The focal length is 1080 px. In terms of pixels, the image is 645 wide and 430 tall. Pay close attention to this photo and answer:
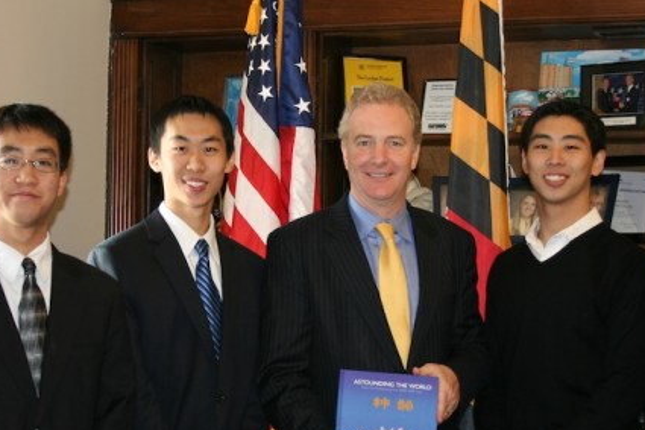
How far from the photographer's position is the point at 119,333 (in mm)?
2152

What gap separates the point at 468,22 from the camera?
3235 mm

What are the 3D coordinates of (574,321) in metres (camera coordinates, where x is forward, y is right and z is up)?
(2.34, 0.55, -0.23)

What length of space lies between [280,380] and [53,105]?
6.11 feet

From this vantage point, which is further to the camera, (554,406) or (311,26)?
(311,26)

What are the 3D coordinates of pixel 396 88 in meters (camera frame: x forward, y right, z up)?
(2.32, 0.16, 0.27)

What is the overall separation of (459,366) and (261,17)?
4.89 feet

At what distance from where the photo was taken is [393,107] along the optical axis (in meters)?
2.27

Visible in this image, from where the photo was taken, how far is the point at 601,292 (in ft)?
7.70

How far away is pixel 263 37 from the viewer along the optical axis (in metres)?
3.28

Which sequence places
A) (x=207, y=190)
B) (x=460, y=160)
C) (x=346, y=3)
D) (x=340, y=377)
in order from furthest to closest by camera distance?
(x=346, y=3), (x=460, y=160), (x=207, y=190), (x=340, y=377)

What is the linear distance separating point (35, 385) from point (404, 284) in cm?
76

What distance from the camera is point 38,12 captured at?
142 inches

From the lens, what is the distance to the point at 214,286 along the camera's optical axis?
2335 millimetres

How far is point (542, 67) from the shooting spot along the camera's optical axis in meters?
3.77

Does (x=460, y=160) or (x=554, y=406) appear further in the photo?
(x=460, y=160)

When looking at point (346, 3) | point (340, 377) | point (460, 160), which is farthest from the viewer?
point (346, 3)

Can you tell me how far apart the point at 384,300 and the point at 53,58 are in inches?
75.7

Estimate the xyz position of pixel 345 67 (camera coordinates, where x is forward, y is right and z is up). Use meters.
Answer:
(3.90, 0.08, 0.53)

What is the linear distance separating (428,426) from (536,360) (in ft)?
1.49

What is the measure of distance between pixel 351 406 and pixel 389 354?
185mm

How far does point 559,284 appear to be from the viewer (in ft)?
7.80

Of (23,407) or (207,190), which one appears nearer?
(23,407)
